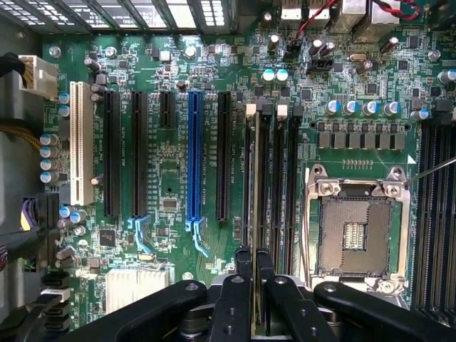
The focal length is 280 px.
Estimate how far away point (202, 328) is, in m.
0.097
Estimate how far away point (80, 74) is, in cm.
20.4
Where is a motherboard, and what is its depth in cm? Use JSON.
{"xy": [201, 146], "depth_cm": 20.3}
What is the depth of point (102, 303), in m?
0.215
